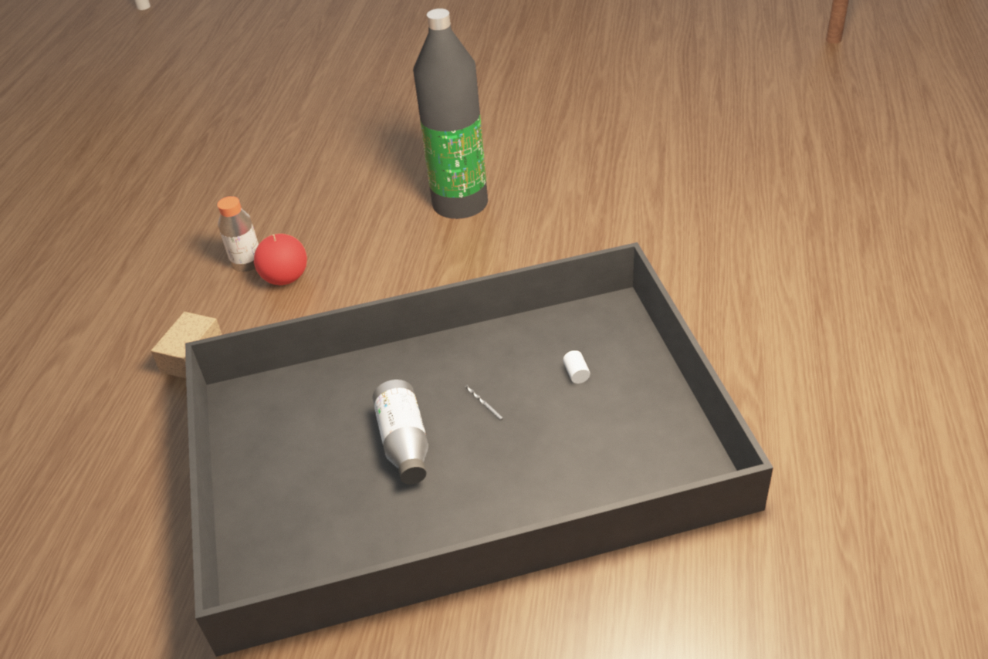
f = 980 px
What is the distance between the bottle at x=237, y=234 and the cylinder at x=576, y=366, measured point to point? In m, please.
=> 0.53
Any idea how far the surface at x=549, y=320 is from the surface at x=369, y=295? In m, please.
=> 0.26
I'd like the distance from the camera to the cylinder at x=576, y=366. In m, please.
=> 1.22
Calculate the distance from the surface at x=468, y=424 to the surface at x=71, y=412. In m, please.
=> 0.52
